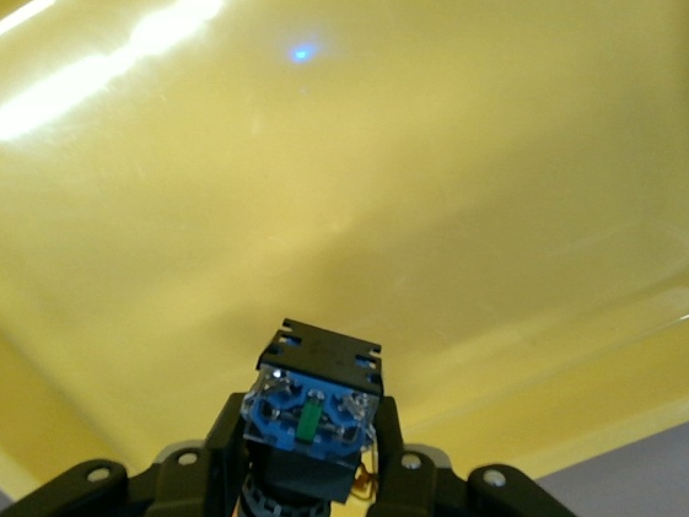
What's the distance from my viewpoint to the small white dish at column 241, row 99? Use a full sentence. There isn't a small white dish in this view.
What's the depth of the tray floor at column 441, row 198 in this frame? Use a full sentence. The tray floor at column 441, row 198 has a depth from the camera of 0.179 m.
